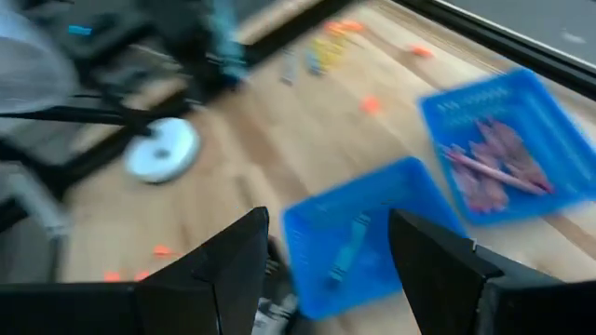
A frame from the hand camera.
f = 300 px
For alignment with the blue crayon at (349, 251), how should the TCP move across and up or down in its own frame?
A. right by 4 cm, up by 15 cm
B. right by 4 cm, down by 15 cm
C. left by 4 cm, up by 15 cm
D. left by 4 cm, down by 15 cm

B.

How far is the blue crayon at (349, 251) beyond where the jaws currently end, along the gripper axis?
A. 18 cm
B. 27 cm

A.

